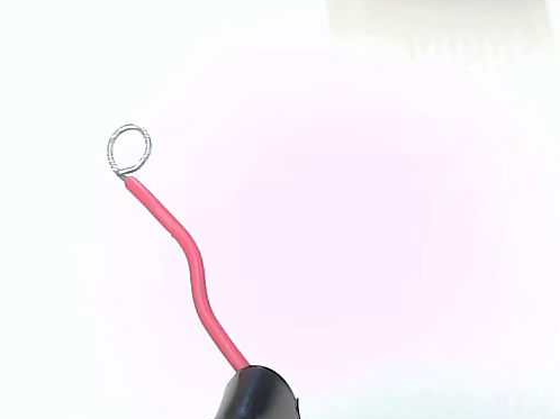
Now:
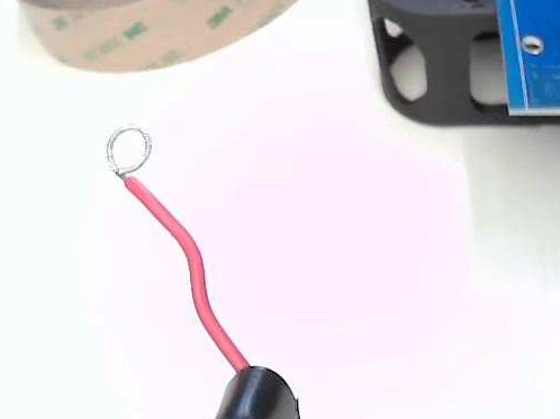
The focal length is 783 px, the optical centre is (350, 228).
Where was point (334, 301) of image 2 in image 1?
[164, 130]
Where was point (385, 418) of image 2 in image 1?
[219, 251]
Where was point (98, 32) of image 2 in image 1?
out of view
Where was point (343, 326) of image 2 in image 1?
[173, 155]
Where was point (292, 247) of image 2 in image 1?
[123, 81]
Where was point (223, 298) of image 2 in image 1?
[50, 139]
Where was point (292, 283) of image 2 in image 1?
[122, 116]
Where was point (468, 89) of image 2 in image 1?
out of view
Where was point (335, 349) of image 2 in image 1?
[165, 180]
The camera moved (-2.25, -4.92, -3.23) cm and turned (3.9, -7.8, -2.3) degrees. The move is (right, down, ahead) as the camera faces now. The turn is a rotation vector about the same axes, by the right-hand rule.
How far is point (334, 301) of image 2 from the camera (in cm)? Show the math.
Same point in image 1: (164, 130)
Lens distortion: too large to triangulate
Depth ≈ 32.0 cm
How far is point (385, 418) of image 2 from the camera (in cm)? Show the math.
Same point in image 1: (219, 251)
Lens distortion: too large to triangulate
Depth ≈ 29.2 cm
